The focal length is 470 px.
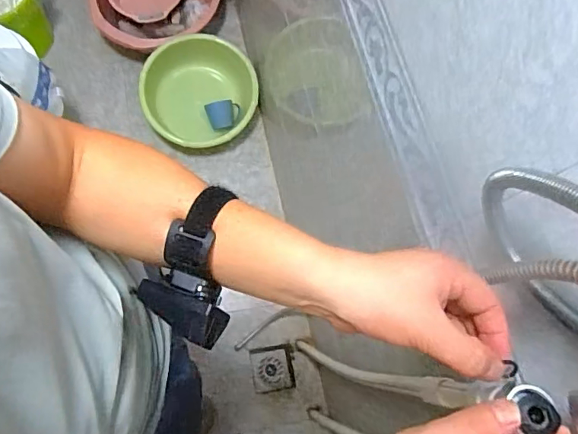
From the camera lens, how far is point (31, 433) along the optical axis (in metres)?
0.28

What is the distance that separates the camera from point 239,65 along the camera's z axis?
1382 mm

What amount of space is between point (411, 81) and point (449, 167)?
10.2 cm

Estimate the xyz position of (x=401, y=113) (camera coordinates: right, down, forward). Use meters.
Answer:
(0.126, -0.122, 0.551)

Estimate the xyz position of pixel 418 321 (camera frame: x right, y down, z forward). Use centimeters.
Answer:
(7.5, 6.0, 31.1)

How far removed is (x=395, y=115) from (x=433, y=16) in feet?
0.47

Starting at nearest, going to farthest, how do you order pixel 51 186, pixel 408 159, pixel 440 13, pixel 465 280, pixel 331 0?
pixel 51 186 → pixel 465 280 → pixel 440 13 → pixel 408 159 → pixel 331 0

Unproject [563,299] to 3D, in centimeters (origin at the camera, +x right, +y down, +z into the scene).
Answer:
(18.6, 5.2, 37.0)

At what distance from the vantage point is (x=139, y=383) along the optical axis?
0.42 meters

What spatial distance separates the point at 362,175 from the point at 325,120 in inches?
7.86

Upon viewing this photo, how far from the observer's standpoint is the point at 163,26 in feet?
4.91

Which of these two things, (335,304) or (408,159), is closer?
(335,304)

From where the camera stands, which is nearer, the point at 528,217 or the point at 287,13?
the point at 528,217

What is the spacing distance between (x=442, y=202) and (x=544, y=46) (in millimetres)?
217

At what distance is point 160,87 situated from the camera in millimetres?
1413

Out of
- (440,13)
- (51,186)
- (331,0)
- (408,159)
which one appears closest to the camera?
(51,186)

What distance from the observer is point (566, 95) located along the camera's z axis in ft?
1.06

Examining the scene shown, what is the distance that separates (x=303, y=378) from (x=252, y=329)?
0.581 ft

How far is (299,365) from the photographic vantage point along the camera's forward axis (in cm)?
133.0

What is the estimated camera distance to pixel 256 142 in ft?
4.83

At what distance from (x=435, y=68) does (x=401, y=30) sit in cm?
7.7

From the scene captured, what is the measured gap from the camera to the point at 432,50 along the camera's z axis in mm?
457

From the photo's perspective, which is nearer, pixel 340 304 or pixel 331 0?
pixel 340 304
